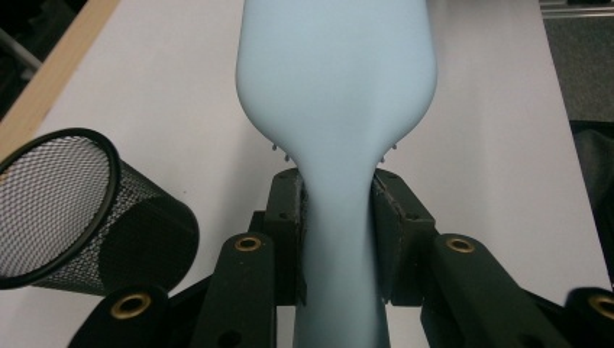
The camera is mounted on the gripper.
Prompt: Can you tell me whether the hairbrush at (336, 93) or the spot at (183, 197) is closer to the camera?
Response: hairbrush at (336, 93)

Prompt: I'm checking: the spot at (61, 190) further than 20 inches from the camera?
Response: Nope

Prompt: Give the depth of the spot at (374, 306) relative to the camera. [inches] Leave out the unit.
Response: 3.3

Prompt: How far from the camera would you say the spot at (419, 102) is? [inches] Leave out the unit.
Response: 3.5

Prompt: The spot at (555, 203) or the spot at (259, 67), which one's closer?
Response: spot at (259, 67)

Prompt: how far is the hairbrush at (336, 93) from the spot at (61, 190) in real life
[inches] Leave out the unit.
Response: 8.4

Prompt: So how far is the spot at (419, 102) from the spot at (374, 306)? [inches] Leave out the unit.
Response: 2.3

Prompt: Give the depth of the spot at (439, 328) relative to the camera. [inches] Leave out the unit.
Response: 2.5

